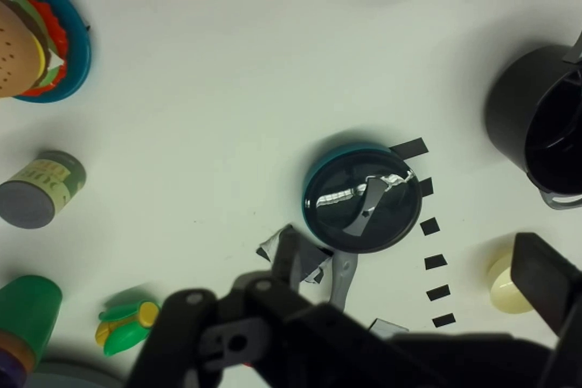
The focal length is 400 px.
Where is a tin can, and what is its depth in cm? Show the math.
Position in the image: (50, 181)
Edge pixels: (23, 168), (58, 213)
Apparent size = √((58 - 23)² + (213 - 168)²) = 57 px
True size ≈ 4.5 cm
Distance from the camera = focal length × true size / apparent size = 400 × 4.5 / 57 = 31.6 cm
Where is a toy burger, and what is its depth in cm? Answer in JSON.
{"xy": [8, 53], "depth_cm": 25.9}
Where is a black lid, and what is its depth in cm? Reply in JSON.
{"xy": [363, 201], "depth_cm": 36.3}
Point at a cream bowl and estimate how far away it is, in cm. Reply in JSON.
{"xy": [503, 291], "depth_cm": 48.2}
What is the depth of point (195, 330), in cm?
9.6
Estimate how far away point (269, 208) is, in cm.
40.6
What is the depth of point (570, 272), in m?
0.125
